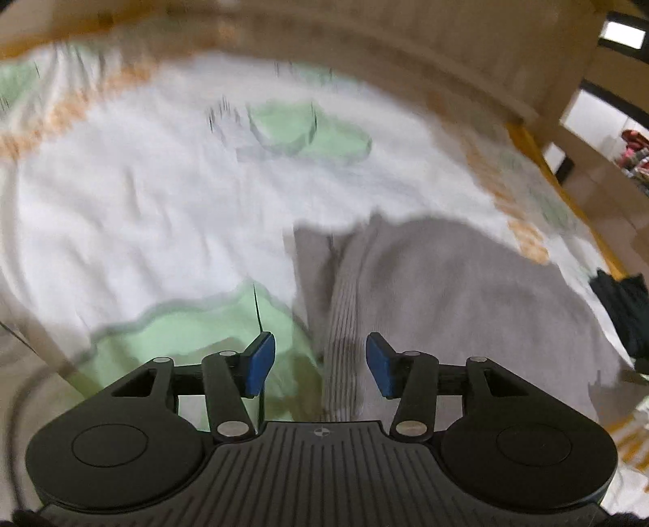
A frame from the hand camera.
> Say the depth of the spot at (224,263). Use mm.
The range from the camera to the spot at (224,263) is 220 mm.
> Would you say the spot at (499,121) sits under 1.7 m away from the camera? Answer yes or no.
yes
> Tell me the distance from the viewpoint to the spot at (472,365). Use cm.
The range from the camera to the spot at (472,365) is 8.9 cm.
